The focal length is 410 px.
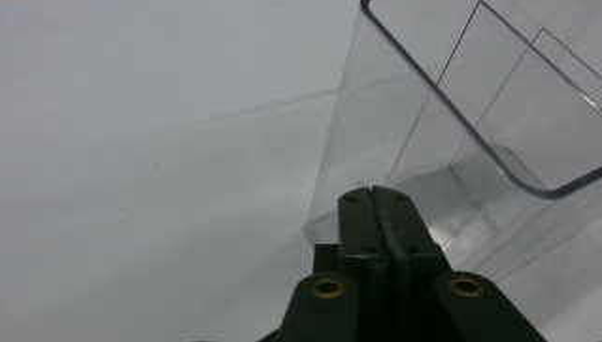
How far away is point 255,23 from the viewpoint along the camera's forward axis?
0.257 metres

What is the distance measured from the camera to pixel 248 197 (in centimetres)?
18.0

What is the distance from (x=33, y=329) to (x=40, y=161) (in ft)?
0.233

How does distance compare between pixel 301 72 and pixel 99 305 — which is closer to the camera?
pixel 99 305

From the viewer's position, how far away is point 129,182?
0.581ft

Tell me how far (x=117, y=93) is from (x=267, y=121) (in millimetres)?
72

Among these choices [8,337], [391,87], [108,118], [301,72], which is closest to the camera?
[391,87]

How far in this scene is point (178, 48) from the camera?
0.233 meters

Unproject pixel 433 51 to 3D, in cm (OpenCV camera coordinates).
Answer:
(5.1, -4.5, 15.5)

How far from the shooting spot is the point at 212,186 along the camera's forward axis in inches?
7.12

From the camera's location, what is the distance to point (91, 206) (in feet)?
0.552

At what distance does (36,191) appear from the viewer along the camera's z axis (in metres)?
0.169

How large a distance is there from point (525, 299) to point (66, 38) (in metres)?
0.256

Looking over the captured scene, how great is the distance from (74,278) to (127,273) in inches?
0.68

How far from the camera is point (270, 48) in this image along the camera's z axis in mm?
245

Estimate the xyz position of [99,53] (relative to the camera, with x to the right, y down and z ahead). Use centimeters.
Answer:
(-10.2, -5.9, 22.2)

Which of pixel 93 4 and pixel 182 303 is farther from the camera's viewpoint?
pixel 93 4

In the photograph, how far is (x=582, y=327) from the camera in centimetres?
16.0

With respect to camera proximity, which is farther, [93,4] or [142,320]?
[93,4]

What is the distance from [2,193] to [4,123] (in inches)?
1.46

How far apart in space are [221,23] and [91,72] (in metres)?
0.078

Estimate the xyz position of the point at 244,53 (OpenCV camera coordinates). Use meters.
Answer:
(-0.031, -0.066, 0.238)

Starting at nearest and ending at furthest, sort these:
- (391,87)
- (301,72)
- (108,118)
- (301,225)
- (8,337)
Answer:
(391,87) → (8,337) → (301,225) → (108,118) → (301,72)
